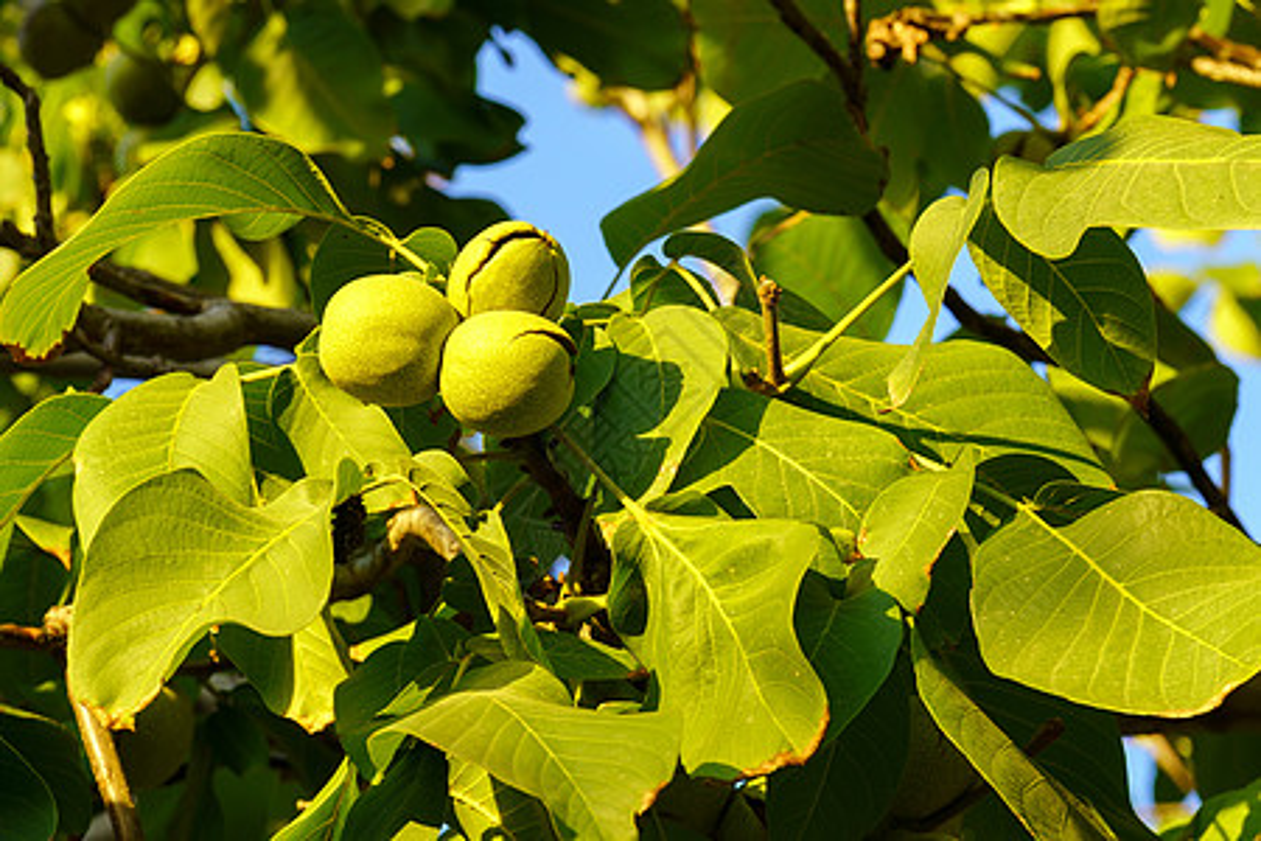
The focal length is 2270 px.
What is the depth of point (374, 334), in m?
0.710
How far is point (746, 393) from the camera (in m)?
0.729
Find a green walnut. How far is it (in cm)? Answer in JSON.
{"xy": [508, 374], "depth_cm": 69.4}
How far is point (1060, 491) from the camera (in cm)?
71.7
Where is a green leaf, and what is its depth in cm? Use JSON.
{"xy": [940, 399], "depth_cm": 75.6}
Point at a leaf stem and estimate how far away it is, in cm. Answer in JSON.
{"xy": [842, 326], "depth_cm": 74.7}
